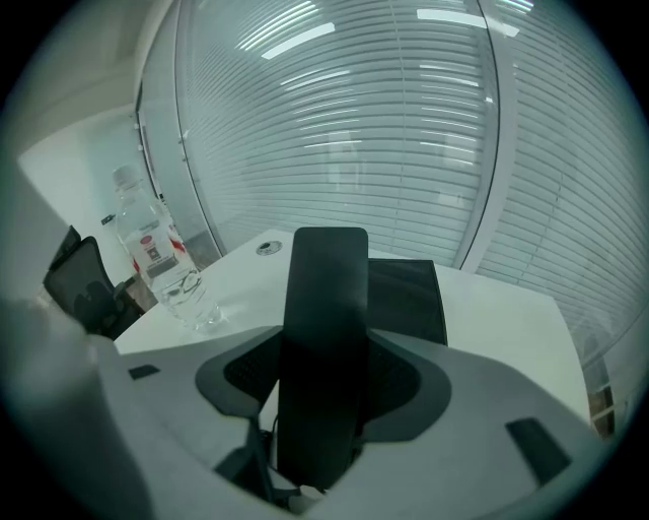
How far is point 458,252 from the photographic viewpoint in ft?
0.89

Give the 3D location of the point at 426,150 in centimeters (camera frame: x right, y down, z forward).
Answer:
(18.2, -19.0, 21.3)

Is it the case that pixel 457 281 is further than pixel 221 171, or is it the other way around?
pixel 221 171

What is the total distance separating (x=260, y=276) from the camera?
281mm

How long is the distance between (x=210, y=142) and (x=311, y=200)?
0.49 m

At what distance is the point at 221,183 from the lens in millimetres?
506

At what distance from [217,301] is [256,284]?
0.08 metres

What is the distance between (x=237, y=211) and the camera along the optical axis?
0.55 meters

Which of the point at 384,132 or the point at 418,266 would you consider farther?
the point at 384,132

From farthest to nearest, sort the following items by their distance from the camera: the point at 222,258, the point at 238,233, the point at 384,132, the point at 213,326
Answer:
the point at 238,233 → the point at 222,258 → the point at 384,132 → the point at 213,326

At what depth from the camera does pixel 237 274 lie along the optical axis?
0.29 metres

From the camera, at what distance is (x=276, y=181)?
1.307ft

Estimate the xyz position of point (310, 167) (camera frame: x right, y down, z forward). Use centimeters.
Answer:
(-3.4, -21.5, 33.5)

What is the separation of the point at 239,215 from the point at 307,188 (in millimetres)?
352

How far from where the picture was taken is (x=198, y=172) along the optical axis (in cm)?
53.5

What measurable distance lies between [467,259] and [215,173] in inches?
32.94

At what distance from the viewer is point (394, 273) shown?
132mm

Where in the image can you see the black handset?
(328,284)

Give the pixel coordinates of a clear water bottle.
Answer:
(156,258)
